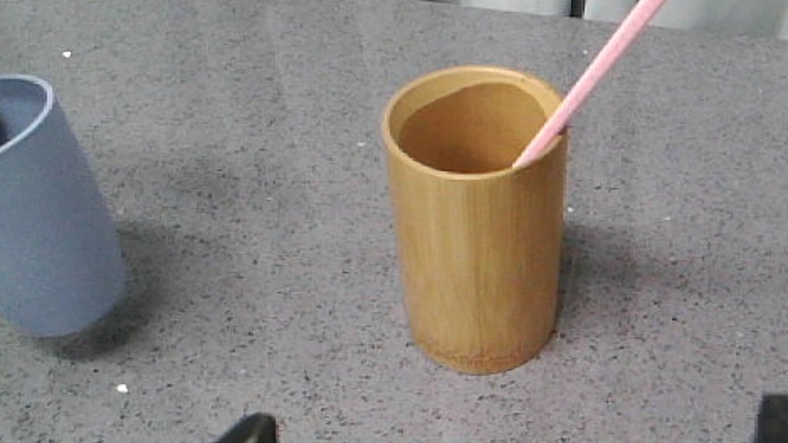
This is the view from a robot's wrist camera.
Q1. Is the left half of the image free of the blue cup?
A1. no

Q2. An arm moving in from the image's right side grabs the first object it reaches horizontally. Which is it, the blue cup or the bamboo cylinder at <478, 222>?
A2. the bamboo cylinder

